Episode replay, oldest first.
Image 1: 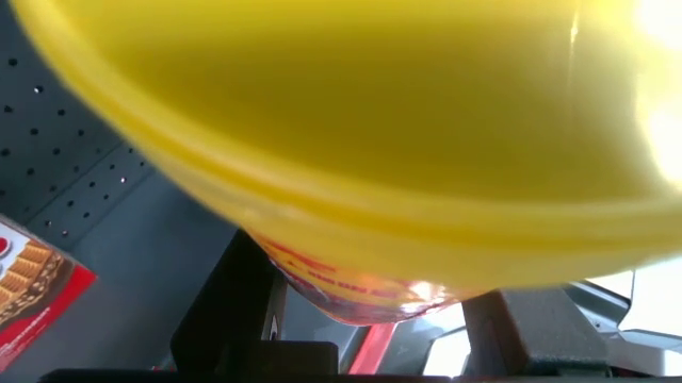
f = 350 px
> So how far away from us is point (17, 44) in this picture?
251 millimetres
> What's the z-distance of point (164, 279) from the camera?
336 millimetres
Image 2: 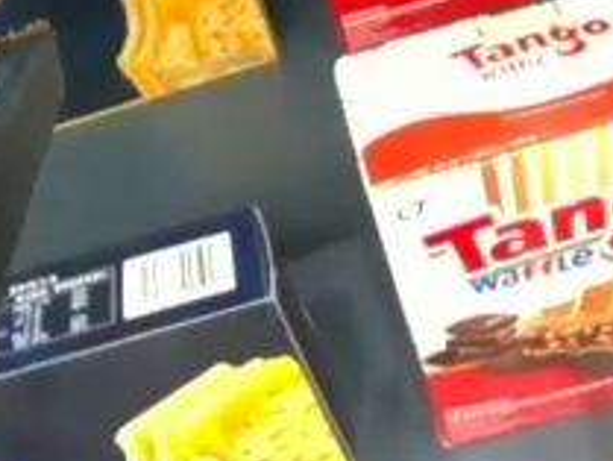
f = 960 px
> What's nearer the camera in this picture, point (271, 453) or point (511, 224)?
point (511, 224)
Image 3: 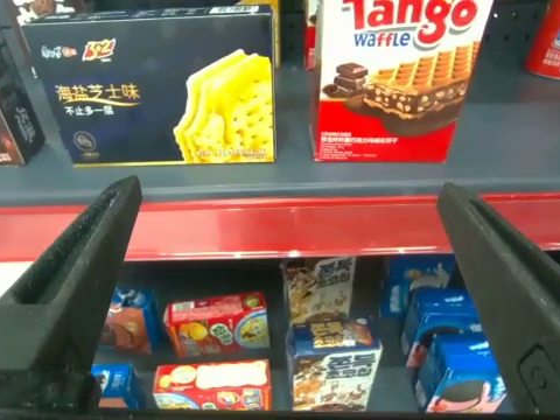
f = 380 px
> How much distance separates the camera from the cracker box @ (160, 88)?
261 millimetres
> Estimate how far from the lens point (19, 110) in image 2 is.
111 millimetres
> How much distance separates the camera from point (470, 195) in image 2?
233 millimetres
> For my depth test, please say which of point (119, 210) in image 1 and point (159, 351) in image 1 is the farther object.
point (119, 210) in image 1
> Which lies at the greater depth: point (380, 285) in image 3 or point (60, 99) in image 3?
point (380, 285) in image 3
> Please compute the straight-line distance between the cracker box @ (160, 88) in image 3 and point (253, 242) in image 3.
123 millimetres
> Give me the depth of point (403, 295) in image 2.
260 millimetres
